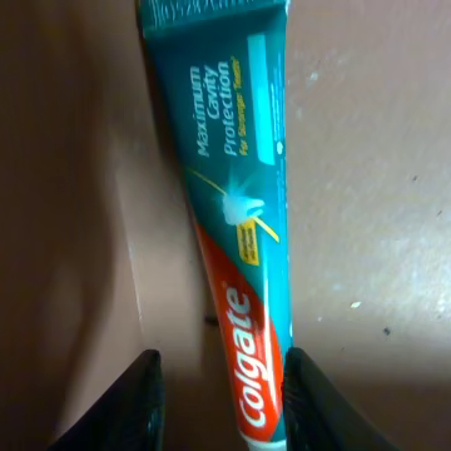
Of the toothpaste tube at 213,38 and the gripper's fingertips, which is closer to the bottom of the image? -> the gripper's fingertips
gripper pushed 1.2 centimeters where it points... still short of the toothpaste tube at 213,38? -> yes
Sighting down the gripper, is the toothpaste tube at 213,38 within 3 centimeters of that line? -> no
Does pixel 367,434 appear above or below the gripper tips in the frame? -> below
